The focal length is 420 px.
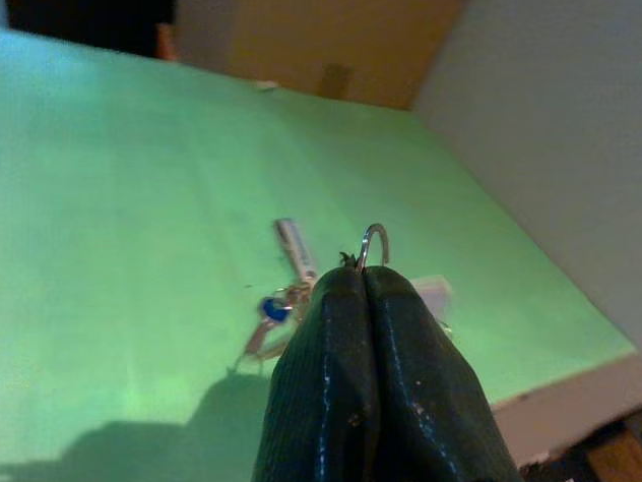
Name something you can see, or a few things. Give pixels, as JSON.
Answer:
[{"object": "ring", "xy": [373, 243]}]

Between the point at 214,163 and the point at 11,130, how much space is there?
0.543 feet

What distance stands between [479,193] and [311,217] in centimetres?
31.3

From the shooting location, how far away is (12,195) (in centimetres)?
29.0

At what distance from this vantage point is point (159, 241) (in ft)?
1.00

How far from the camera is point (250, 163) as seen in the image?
0.43 metres

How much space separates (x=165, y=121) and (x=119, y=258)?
210 mm

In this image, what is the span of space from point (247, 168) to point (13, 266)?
226mm

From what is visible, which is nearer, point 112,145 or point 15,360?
point 15,360

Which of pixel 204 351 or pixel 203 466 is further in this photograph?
pixel 204 351

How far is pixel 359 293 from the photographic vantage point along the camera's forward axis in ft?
0.25

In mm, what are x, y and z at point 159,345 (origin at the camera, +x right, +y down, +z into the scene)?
(-94, 61, 243)

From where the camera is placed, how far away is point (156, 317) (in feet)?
0.84

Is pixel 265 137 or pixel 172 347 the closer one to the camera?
pixel 172 347

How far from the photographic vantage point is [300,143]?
509 millimetres

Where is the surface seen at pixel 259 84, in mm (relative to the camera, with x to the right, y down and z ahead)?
(-81, -208, 551)

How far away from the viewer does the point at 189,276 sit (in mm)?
291

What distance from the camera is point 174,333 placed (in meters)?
0.25
